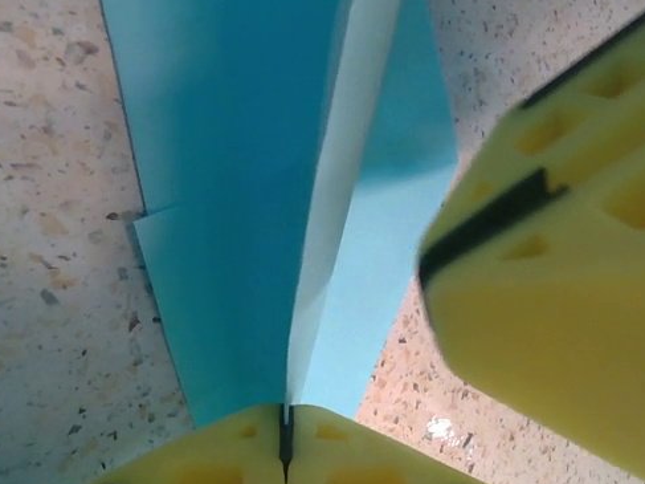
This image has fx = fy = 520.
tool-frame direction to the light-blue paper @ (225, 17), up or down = Up.
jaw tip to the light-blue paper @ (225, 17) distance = 8 cm.
